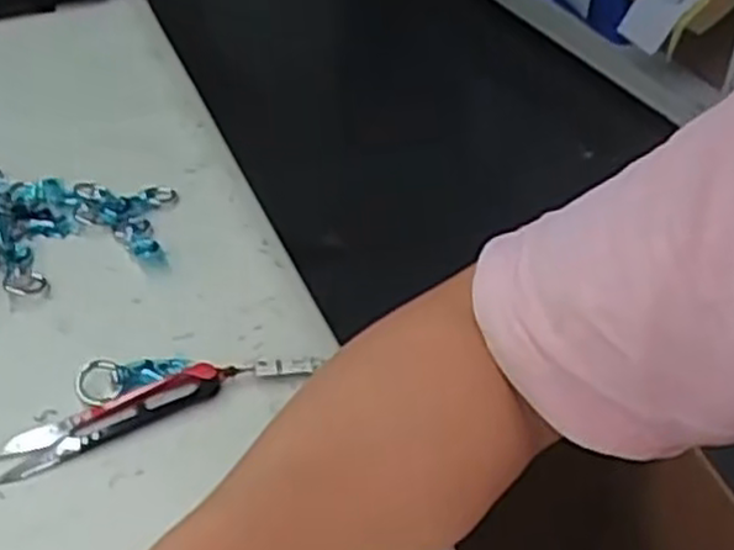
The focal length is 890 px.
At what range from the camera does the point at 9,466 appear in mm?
382

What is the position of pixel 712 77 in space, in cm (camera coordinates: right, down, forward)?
(81.2, -46.6, 214.2)

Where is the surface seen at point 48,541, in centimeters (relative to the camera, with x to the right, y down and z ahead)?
(-12.8, 10.7, 35.2)

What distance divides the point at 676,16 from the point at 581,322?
2.191 metres

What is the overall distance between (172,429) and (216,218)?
0.168m

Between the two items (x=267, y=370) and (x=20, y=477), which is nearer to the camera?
(x=20, y=477)

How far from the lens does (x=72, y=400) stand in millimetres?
409

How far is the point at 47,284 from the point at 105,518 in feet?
0.544

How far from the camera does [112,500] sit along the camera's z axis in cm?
36.8

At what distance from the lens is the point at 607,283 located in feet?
1.026

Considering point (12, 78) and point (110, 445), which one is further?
point (12, 78)

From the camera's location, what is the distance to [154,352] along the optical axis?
0.442 m

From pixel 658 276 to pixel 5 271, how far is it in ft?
1.150

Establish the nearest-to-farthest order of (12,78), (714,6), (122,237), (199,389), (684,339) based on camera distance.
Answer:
(684,339)
(199,389)
(122,237)
(12,78)
(714,6)

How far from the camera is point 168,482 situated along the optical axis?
378 millimetres

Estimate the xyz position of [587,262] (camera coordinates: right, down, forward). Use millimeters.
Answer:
(79, -5, 324)

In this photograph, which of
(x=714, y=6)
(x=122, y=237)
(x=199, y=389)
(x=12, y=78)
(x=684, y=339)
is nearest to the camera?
(x=684, y=339)

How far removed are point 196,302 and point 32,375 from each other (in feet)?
0.297

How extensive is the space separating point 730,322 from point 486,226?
6.492 feet

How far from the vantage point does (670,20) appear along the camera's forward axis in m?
2.278

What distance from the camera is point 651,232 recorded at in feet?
0.994

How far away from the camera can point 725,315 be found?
276 millimetres

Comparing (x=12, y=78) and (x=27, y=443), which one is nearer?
(x=27, y=443)
